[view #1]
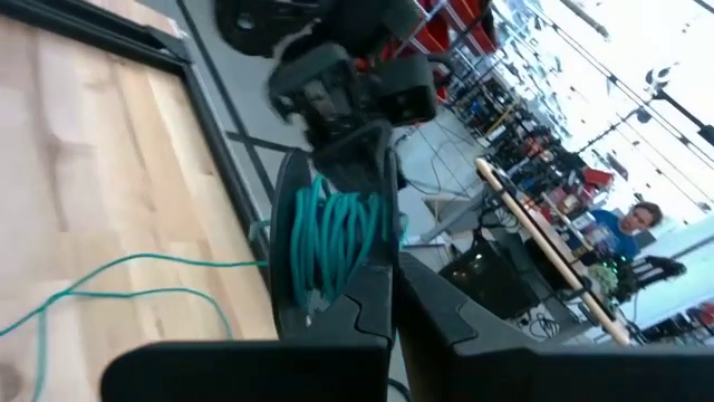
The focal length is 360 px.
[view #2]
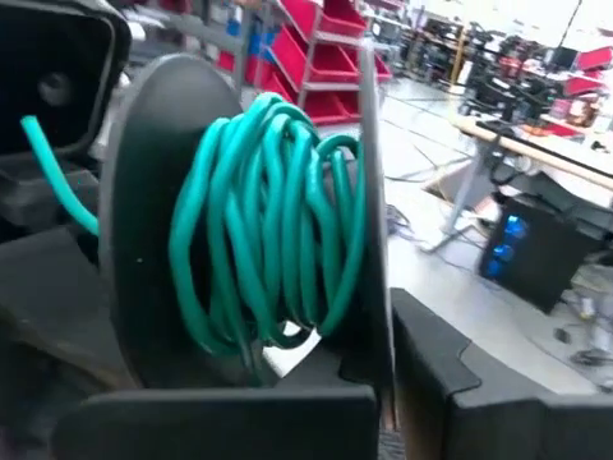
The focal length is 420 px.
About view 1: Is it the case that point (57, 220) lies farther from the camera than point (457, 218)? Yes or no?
no

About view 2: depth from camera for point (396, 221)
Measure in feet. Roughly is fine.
About 9 ft.

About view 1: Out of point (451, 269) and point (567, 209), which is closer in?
Point (567, 209) is the nearer one.

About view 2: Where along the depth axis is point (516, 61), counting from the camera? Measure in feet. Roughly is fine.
The camera is 16 ft from point (516, 61).

